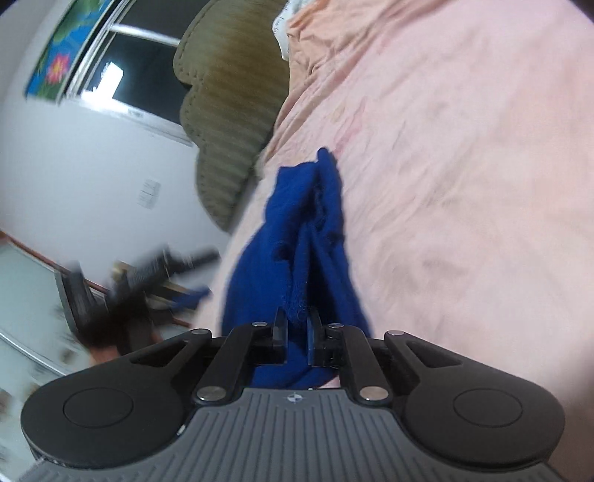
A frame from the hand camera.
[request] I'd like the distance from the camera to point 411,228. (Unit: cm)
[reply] Estimated at 13.4 centimeters.
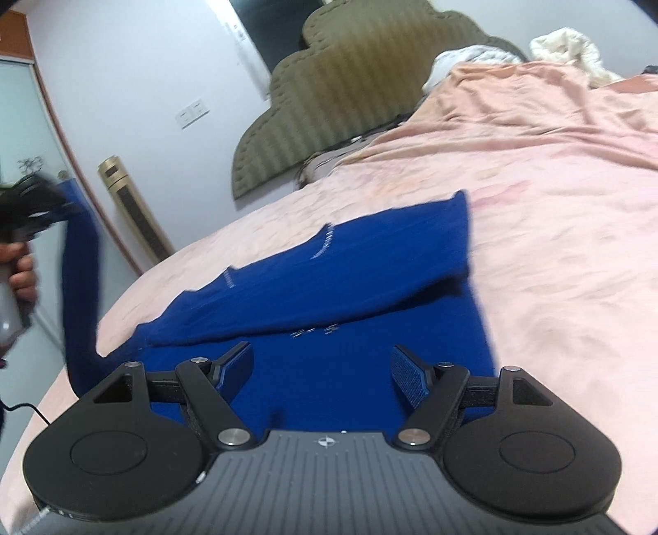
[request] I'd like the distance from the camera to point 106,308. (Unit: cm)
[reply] Estimated at 120.5 centimeters.
